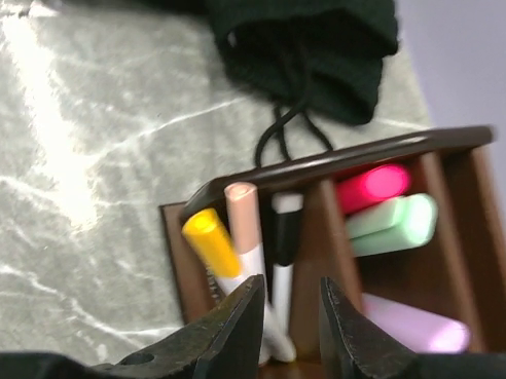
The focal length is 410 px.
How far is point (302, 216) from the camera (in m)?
0.200
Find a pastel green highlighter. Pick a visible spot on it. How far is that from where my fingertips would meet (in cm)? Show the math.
Where the fingertips would meet: at (289, 286), depth ≈ 14.9 cm
Pastel green highlighter: at (400, 223), depth ≈ 17.2 cm
Ahead = object depth − fingertip depth = 17.2 − 14.9 = 2.3 cm
Right of the fingertips ≈ 4.6 cm
Down from the fingertips ≈ -2.4 cm
Total distance = √(ahead² + right² + down²) = √(2.3² + 4.6² + (-2.4)²) = 5.7 cm
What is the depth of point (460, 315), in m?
0.183
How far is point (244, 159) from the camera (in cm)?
28.3
